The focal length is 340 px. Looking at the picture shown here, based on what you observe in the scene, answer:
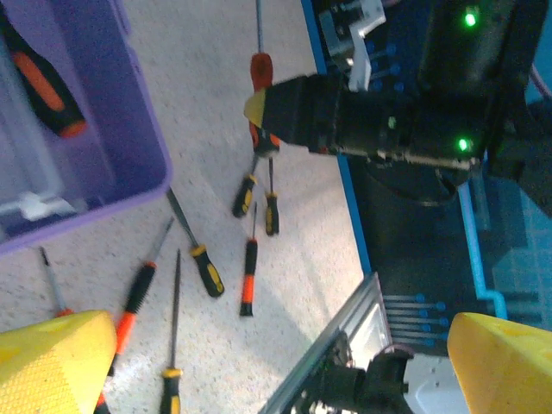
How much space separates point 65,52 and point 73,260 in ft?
0.548

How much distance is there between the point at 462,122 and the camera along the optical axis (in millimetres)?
244

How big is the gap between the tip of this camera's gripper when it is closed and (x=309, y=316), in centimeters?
45.3

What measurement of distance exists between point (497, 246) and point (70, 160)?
2.274 ft

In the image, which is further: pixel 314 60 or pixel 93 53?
pixel 314 60

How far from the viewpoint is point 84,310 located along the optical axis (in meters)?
0.261

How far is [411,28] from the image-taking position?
612mm

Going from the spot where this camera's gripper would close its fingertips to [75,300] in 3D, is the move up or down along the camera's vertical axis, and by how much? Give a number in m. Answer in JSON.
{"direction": "down", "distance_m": 0.038}

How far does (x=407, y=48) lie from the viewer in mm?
623

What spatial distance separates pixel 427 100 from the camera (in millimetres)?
256

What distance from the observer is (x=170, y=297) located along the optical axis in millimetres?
326

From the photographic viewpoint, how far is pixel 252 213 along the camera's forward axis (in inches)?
17.40

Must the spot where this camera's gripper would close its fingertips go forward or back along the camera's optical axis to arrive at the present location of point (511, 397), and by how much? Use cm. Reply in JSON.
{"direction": "back", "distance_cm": 2.4}

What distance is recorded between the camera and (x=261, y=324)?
42.9 centimetres

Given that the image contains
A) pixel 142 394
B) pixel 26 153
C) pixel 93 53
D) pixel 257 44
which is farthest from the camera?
pixel 257 44

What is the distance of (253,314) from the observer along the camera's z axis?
419mm

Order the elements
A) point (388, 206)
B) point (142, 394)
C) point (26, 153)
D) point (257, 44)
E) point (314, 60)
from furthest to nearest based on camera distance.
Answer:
point (388, 206), point (314, 60), point (257, 44), point (142, 394), point (26, 153)

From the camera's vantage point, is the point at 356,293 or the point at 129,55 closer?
the point at 129,55

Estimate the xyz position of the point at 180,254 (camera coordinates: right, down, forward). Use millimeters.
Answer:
(-97, 49, 343)

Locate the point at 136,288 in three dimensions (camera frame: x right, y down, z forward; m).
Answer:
(-0.121, 0.071, 0.291)

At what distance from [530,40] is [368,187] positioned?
0.525 meters

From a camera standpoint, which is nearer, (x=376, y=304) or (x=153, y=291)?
(x=153, y=291)

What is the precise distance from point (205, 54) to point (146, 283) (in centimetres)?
28.0

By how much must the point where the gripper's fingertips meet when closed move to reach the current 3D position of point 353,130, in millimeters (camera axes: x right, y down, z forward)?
(63, -97, 186)

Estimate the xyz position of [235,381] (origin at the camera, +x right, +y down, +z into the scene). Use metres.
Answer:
(-0.047, 0.199, 0.379)

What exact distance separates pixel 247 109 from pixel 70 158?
157 mm

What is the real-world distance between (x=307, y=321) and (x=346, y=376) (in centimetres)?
9.5
